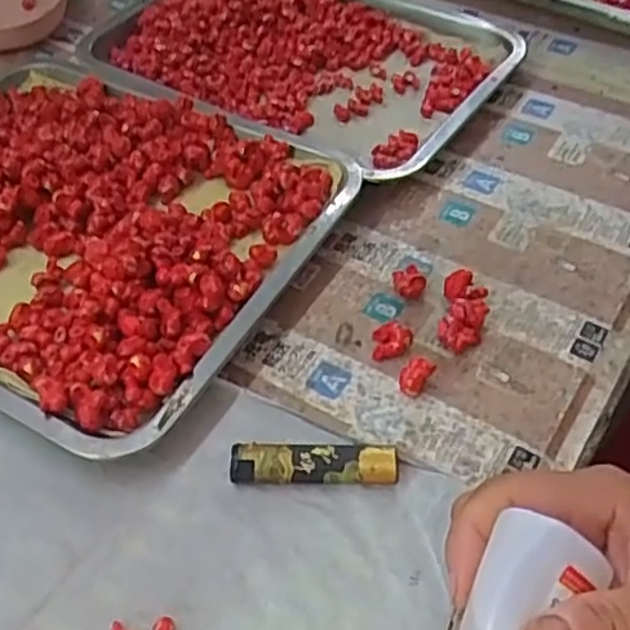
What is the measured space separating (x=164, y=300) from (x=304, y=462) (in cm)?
12.1

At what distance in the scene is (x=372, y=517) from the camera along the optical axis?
36.5 centimetres

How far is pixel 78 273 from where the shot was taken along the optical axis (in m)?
0.455

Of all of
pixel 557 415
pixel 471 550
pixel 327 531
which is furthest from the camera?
pixel 557 415

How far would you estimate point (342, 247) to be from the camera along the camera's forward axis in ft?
1.599

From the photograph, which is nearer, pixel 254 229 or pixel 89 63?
pixel 254 229

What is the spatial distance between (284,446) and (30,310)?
0.172 metres

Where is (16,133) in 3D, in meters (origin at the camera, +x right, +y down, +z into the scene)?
(-0.218, -0.132, 0.549)

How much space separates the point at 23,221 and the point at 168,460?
0.207m

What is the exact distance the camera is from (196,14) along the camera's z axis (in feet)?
2.060

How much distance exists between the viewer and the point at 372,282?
46.7 cm

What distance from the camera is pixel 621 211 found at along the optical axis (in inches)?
19.74

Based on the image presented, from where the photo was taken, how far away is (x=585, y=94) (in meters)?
0.590

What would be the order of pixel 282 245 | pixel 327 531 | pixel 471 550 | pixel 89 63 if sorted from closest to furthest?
pixel 471 550 < pixel 327 531 < pixel 282 245 < pixel 89 63

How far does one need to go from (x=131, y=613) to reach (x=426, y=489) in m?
0.148

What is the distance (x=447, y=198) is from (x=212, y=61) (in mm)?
228

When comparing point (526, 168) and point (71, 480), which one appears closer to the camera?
point (71, 480)

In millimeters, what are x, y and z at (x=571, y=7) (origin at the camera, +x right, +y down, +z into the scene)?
(199, -240, 616)

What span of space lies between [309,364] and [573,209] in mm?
207

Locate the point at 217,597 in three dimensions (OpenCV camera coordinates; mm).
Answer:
(-43, 125, 340)

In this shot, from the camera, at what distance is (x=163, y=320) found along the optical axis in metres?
0.418

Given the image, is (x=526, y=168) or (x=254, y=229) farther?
(x=526, y=168)

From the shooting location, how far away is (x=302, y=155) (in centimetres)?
51.3
